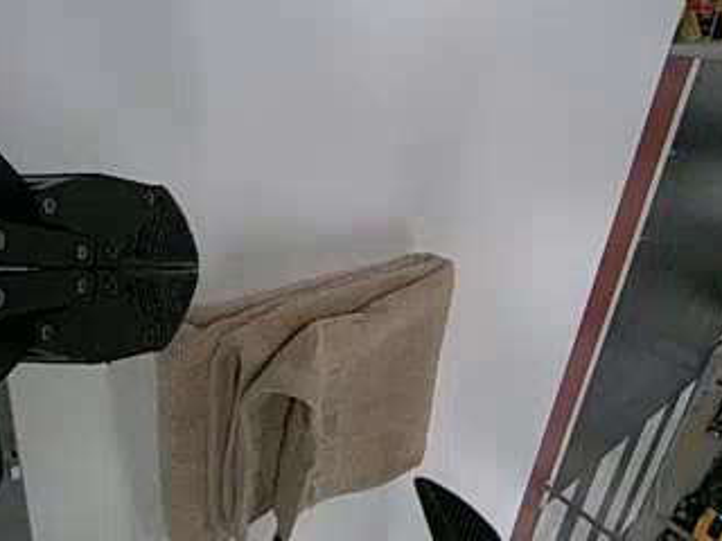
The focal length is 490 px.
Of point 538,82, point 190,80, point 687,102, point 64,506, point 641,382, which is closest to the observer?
point 190,80

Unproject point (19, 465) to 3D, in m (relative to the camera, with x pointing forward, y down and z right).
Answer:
(0.248, 0.100, -0.175)

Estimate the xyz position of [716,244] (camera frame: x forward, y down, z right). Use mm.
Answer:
(4010, -215, 2947)

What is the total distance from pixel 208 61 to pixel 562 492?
166.29 inches

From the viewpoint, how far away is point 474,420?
0.54 meters

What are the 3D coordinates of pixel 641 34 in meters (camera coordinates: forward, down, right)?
(0.463, -0.226, 0.270)

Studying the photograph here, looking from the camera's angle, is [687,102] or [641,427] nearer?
[687,102]

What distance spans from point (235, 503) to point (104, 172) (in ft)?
0.69

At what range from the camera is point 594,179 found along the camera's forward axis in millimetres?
509

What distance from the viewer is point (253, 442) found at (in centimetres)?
29.5

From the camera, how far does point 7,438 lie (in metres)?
0.24

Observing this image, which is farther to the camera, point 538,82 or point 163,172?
point 538,82

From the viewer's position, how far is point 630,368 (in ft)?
12.01

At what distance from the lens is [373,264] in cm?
34.8

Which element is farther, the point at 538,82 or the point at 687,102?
the point at 687,102

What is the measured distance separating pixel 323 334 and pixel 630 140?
440 millimetres

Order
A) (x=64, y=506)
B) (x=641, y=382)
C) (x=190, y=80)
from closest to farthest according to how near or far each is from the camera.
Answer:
(x=190, y=80), (x=64, y=506), (x=641, y=382)

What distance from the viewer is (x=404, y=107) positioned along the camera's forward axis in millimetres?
314

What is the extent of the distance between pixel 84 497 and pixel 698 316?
207.30 inches

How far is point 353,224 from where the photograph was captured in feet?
1.06

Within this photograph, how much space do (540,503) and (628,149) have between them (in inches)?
137.75

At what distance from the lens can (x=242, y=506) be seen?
11.96 inches

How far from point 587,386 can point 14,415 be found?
3503 millimetres
